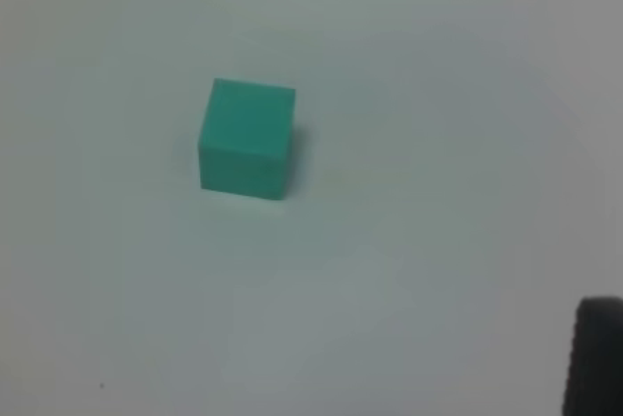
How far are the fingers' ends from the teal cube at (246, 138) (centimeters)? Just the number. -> 27.3
